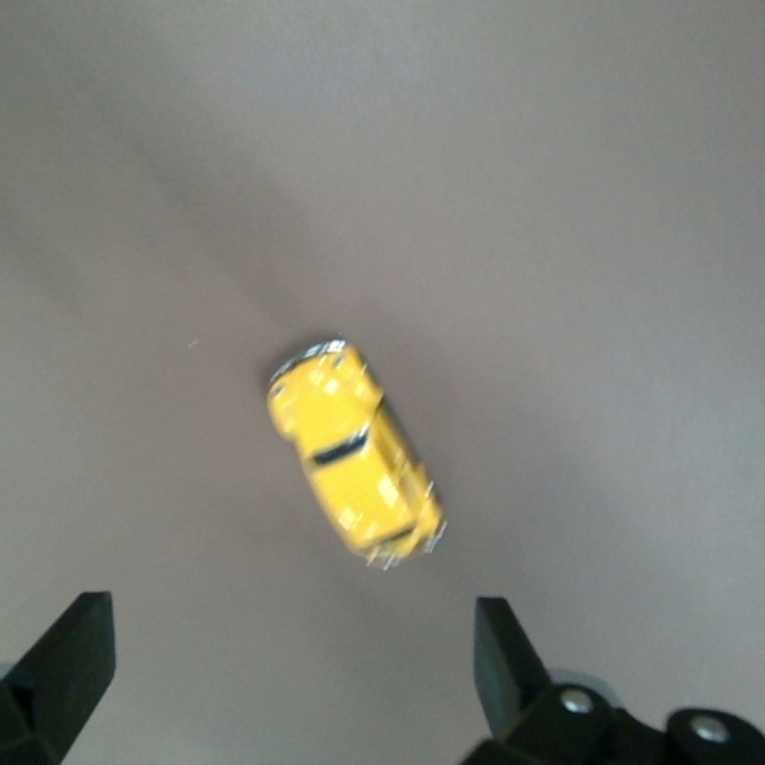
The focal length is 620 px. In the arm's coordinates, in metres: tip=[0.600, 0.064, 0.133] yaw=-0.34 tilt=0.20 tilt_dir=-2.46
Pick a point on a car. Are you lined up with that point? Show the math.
Car: pixel (376, 494)
Spot straight below the gripper: (339, 449)
Gap right in the picture ≈ 0.016 m
Gap up in the picture ≈ -0.021 m
Picture right, in the arm's axes = (cos(yaw), sin(yaw)) = (cos(-0.34), sin(-0.34)) = (0.943, -0.333)
Picture up, in the arm's axes = (-sin(yaw), cos(yaw)) = (0.333, 0.943)
Move = gap right * picture right + gap up * picture up = 0.016 * (0.943, -0.333) + (-0.021) * (0.333, 0.943) = (0.008, -0.025) m
Target = tip + move = (0.600, 0.064) + (0.008, -0.025) = (0.608, 0.039) m
Length of the move = sqrt(0.008^2 + (-0.025)^2) = 0.026 m
Lined up (within 0.02 m)? 0.026 >= 0.02, so no
